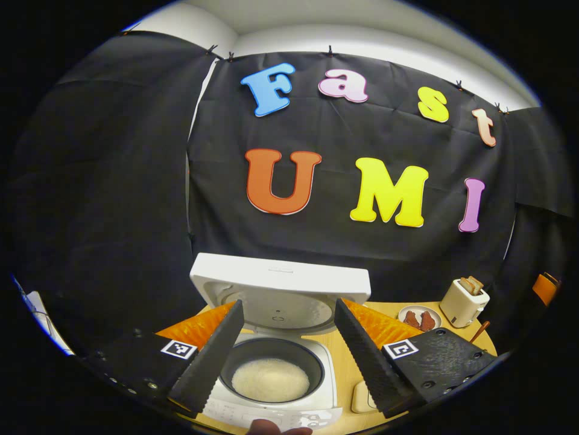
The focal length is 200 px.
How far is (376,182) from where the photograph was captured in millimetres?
723

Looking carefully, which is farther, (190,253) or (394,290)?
(190,253)

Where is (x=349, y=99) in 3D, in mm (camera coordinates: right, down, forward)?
(254, -588, 664)

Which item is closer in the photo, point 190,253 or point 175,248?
point 175,248

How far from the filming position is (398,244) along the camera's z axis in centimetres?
73.6

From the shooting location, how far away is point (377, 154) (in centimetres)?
70.5

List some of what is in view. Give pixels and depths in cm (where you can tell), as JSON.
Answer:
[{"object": "toaster", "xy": [464, 301]}, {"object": "plate", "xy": [418, 313], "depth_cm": 52.6}, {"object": "thin brown stick", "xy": [479, 331]}, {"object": "open cooker", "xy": [278, 374]}]

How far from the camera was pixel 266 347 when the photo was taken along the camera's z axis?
1.026ft

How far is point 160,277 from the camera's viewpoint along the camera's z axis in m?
0.68

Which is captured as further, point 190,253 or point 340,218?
point 190,253

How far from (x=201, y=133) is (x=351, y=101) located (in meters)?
0.70

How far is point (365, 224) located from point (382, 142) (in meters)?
0.40

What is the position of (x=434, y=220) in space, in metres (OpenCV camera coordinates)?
(0.643, 0.010, 0.681)

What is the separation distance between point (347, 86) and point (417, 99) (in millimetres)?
350

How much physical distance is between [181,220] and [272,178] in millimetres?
472

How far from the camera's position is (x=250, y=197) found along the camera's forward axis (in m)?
0.80

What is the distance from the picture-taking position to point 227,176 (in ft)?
2.61

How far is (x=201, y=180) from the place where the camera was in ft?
2.60
